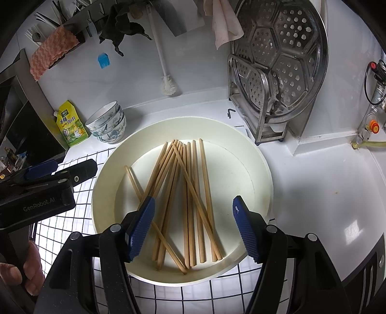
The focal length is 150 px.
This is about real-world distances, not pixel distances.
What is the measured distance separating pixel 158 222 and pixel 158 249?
0.151 feet

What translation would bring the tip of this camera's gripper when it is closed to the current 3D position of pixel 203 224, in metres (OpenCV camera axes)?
(0.015, 0.056, 0.089)

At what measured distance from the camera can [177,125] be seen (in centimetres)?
30.3

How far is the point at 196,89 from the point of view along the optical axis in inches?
17.07

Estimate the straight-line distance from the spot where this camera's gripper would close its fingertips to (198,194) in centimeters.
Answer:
11.9

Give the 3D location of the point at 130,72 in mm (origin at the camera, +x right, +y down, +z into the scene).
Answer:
(-189, -278, 355)

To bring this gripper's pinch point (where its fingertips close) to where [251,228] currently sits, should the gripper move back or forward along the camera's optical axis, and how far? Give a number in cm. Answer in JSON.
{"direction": "back", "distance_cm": 5.2}

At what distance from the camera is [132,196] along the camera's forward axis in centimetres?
26.6

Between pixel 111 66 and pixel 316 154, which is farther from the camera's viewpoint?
pixel 111 66

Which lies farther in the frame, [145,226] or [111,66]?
[111,66]

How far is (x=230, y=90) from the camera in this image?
0.426 metres

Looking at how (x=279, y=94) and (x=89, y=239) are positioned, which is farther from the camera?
(x=279, y=94)

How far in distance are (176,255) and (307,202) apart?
25.8 centimetres

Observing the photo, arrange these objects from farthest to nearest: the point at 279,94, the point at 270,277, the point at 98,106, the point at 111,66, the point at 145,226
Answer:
the point at 98,106
the point at 111,66
the point at 279,94
the point at 145,226
the point at 270,277

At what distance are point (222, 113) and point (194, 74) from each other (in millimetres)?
152

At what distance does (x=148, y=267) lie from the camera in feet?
0.578

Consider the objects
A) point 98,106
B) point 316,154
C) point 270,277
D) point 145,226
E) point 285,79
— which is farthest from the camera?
point 98,106

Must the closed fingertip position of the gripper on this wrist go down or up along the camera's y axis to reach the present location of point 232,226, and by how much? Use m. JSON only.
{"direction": "down", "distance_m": 0.059}

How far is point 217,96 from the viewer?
1.475 ft

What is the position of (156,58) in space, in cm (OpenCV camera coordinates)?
(-10.4, -30.2, 33.4)

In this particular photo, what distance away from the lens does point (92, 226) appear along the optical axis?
258 mm

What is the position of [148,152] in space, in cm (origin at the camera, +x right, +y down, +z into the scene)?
(-10.2, -2.9, 32.6)

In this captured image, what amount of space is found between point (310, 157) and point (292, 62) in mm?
235

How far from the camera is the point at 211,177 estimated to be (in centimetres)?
26.8

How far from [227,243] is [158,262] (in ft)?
0.356

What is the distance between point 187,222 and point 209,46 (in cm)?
43.8

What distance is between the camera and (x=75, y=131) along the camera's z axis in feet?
1.425
